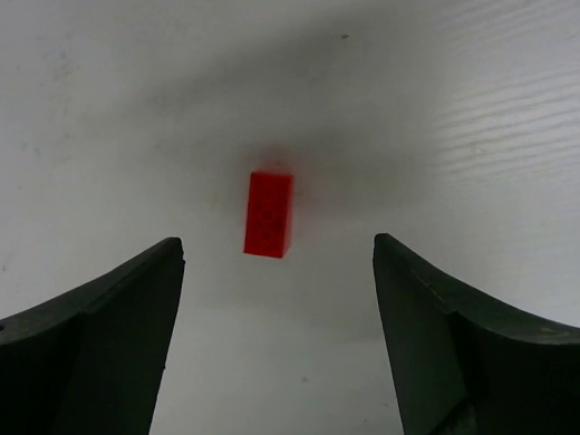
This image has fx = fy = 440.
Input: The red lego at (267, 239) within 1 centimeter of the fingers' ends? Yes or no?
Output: no
